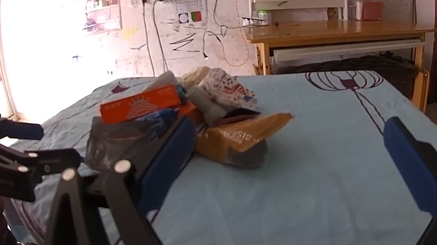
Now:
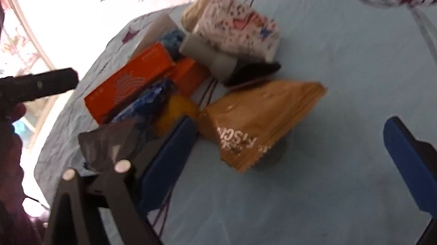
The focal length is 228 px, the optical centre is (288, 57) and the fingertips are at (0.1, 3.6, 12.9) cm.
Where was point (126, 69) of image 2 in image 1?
[144, 95]
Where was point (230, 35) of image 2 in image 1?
[223, 94]
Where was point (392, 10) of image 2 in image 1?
[339, 92]
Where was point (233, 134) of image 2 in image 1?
[236, 132]
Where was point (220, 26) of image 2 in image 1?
[216, 87]
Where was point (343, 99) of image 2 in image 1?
[301, 137]
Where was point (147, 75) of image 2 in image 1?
[159, 104]
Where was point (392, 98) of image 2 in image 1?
[337, 136]
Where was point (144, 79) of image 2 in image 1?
[156, 107]
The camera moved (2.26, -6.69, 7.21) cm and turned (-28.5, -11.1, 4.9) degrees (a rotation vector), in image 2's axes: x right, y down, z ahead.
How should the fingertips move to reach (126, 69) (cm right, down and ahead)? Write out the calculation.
Match in image 1: (144, 95)
Lens distortion: too large to triangulate
Estimated depth ≈ 15.1 cm
Right of the camera ≈ -13.2 cm
Down from the camera ≈ 1.0 cm
Offset = (right, down, depth) - fingertips = (-13.2, 1.0, 15.1) - (0.1, 3.6, 12.9) = (-13.3, -2.6, 2.2) cm
Between the fingers? no
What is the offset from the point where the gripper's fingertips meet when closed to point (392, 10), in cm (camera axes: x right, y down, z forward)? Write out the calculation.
Match in image 1: (339, 92)
Lens distortion: too large to triangulate
Estimated depth ≈ 22.8 cm
Right of the camera ≈ 11.5 cm
Down from the camera ≈ -5.3 cm
Offset = (right, down, depth) - fingertips = (11.5, -5.3, 22.8) - (0.1, 3.6, 12.9) = (11.4, -8.9, 9.9) cm
Between the fingers? no
